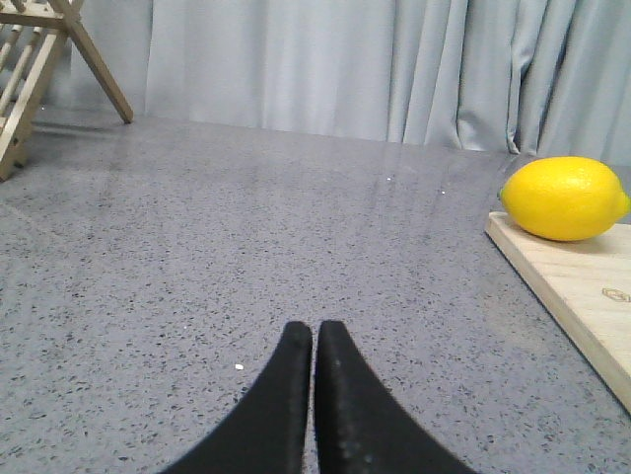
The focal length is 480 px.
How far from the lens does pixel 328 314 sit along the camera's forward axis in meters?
0.298

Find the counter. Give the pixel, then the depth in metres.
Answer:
[247, 257], 0.357 metres

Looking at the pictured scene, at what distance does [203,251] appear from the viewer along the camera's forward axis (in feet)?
1.178

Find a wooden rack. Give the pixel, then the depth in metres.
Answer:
(39, 69), 0.486 metres

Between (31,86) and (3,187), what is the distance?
108 mm

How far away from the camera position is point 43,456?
188mm

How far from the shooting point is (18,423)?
20.2 centimetres

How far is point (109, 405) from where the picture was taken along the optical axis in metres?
0.216

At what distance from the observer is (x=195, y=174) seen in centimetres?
52.3

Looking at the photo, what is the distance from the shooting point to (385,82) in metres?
0.733

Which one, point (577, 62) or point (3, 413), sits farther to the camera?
point (577, 62)

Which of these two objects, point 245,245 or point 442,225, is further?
point 442,225

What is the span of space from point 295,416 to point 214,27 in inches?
28.04

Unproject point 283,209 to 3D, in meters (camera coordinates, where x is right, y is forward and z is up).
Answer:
(-0.030, 0.451, 0.007)

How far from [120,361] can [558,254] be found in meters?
0.310

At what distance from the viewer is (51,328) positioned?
0.261m

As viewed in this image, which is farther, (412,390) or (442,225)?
(442,225)

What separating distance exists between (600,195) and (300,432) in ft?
1.163

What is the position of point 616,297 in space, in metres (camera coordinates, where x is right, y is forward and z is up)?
(0.192, 0.313, -0.051)
